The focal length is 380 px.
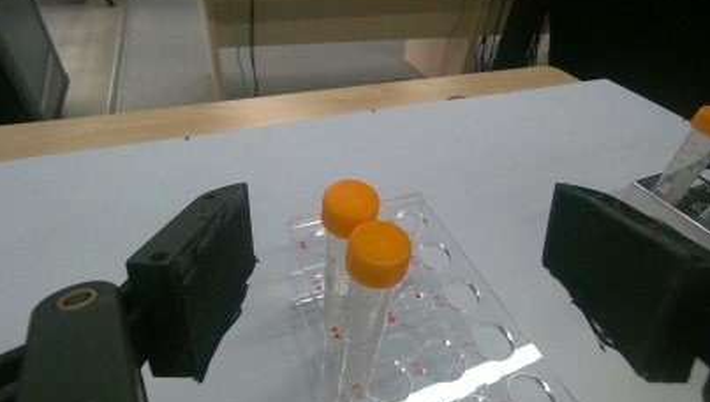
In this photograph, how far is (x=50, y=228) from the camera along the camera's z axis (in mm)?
270

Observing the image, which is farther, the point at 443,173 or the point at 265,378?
the point at 443,173

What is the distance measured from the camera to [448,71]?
1856 mm

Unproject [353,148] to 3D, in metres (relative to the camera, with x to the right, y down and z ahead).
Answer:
(-0.002, -0.051, 0.377)

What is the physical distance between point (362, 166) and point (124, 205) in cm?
19.7

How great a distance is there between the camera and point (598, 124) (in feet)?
1.52

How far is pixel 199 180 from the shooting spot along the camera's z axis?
0.32 metres

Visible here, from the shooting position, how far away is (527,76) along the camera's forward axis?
0.61 meters

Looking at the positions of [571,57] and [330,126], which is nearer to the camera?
[330,126]

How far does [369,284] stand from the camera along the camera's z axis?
122 millimetres

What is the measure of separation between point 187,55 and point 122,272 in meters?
2.28

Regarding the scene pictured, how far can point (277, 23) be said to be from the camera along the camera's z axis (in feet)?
4.71

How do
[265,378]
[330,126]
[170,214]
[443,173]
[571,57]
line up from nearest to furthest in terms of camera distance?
[265,378], [170,214], [443,173], [330,126], [571,57]

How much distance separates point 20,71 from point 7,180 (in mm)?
1193

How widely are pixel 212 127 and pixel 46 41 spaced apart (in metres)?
1.60

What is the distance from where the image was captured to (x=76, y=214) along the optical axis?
0.924 feet

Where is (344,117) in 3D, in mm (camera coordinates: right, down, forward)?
(-11, -92, 422)
